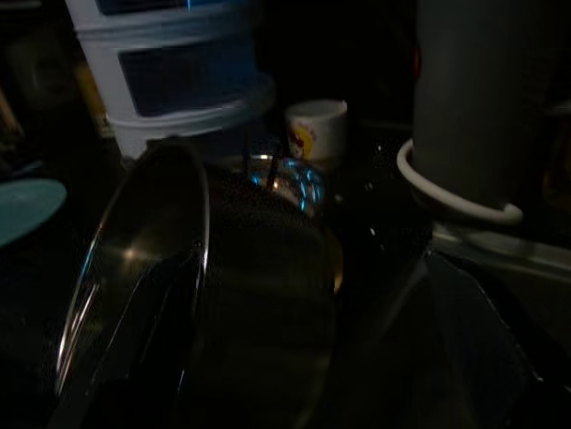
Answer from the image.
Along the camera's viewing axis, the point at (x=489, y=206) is 38 cm out.
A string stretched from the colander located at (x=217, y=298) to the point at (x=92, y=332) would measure 13 cm.
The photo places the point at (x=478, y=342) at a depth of 8 cm.
